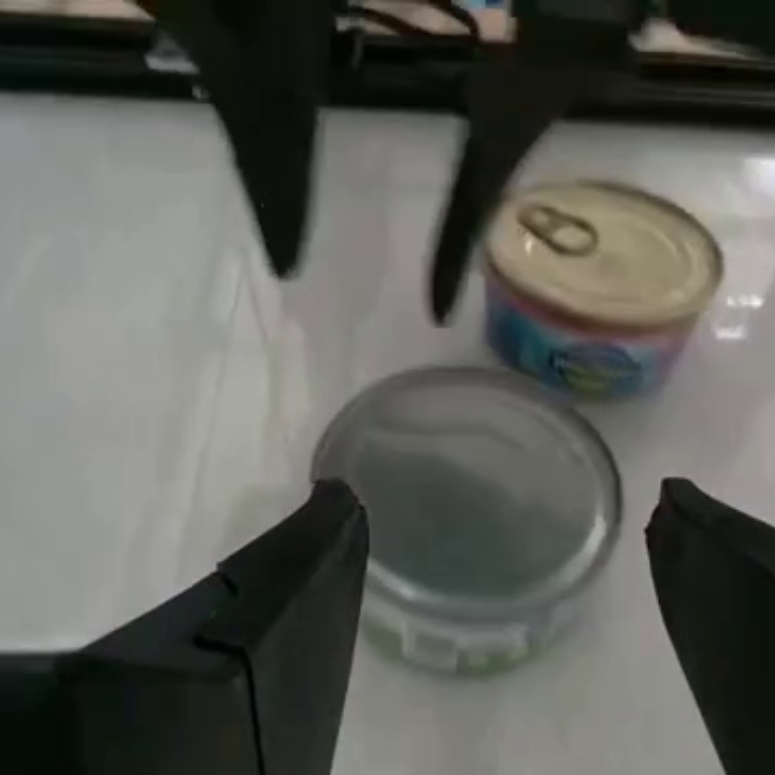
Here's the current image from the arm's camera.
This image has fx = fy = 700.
- Please report the distance between the fingertips and the can at (603,260).
- I estimate 0.157 m.
